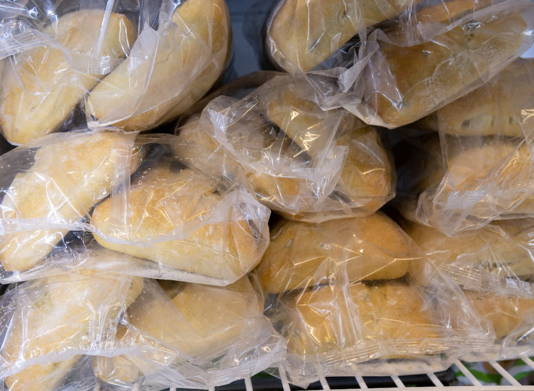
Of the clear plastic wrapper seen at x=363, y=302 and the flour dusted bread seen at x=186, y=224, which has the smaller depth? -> flour dusted bread
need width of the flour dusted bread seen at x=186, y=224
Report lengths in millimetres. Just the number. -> 78
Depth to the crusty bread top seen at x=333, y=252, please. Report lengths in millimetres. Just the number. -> 481
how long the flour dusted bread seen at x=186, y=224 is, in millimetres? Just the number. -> 135
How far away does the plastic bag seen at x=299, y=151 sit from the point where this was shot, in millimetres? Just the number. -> 433
